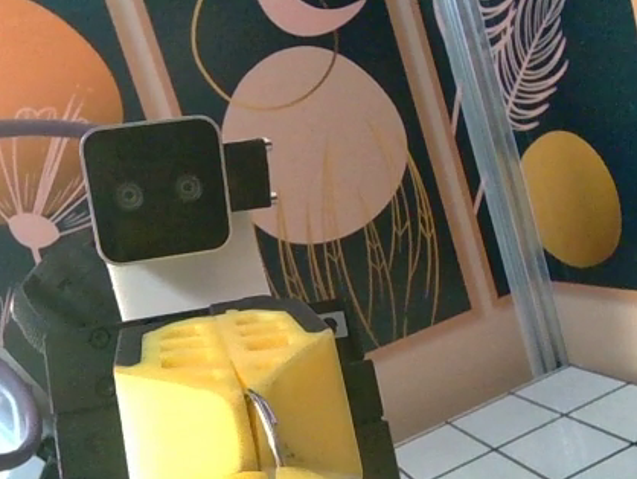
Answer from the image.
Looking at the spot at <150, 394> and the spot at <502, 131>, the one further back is the spot at <502, 131>.
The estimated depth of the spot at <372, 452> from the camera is 18.4 cm.
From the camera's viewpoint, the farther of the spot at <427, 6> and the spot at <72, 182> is the spot at <427, 6>.
